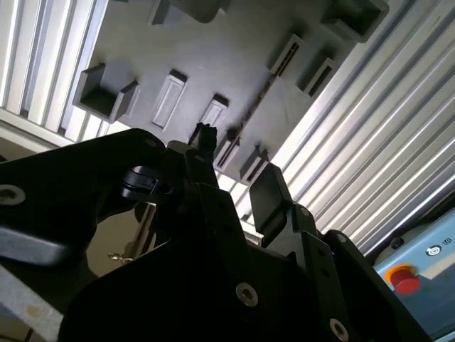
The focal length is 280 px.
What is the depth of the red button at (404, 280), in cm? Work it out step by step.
Actual size ≈ 2.9 cm
Opposite edges: (404, 269), (404, 293)
Apparent size = 293 - 269 = 24 px
Distance from the camera = focal length × actual size / apparent size = 280 × 2.9 / 24 = 33.8 cm
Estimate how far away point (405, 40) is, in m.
0.257
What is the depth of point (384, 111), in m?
0.290
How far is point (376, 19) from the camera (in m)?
0.213
